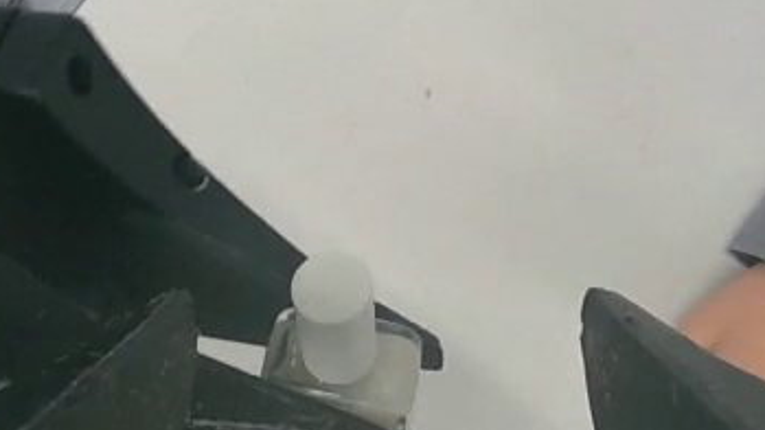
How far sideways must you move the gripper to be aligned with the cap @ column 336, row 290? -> left: 10 millimeters
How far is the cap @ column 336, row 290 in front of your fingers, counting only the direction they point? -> 12 millimeters
